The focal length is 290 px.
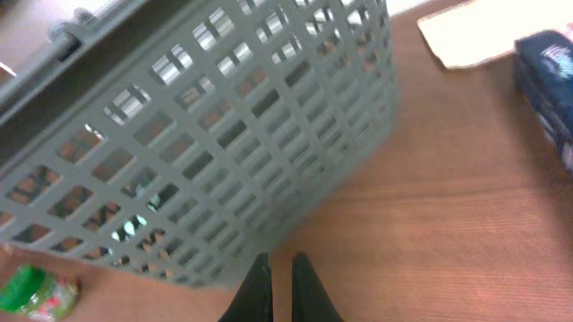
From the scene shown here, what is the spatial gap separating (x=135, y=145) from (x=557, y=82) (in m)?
0.335

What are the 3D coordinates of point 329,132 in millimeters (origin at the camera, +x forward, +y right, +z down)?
(295, 47, -28)

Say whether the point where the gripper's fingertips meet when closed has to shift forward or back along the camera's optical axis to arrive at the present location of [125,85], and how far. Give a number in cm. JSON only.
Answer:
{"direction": "forward", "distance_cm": 7.1}

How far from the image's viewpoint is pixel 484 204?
0.264 metres

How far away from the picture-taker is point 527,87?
0.288 meters

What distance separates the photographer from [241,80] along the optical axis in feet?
0.680

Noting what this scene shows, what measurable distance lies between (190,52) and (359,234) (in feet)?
0.779

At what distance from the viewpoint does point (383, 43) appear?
0.281 m

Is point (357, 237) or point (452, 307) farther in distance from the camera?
point (357, 237)

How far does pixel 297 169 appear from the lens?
11.67 inches

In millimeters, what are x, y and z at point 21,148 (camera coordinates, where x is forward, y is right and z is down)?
(157, -143, -6)

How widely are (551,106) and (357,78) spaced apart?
0.166 metres

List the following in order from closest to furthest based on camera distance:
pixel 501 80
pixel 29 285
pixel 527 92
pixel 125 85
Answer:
pixel 125 85 < pixel 527 92 < pixel 501 80 < pixel 29 285

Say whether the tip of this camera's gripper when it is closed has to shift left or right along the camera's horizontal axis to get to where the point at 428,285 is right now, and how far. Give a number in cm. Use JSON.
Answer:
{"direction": "right", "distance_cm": 12.4}

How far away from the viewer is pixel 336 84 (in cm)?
26.5

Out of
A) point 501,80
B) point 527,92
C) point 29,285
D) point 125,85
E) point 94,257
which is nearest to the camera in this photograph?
point 125,85

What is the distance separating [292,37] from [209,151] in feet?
0.349

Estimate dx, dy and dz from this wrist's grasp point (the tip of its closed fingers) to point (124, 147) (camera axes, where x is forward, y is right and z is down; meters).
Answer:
(0.090, -0.102, -0.043)

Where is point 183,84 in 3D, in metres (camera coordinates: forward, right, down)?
(0.184, -0.064, -0.048)

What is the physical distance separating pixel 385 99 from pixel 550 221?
18.1cm

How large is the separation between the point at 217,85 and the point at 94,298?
17.98 inches

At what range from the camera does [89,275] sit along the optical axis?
50.5 centimetres

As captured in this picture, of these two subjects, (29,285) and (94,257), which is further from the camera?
(29,285)

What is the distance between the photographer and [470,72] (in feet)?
1.195

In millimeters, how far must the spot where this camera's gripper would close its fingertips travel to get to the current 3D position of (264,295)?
24

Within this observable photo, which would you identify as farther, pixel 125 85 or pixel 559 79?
pixel 559 79

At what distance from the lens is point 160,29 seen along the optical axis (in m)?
0.163
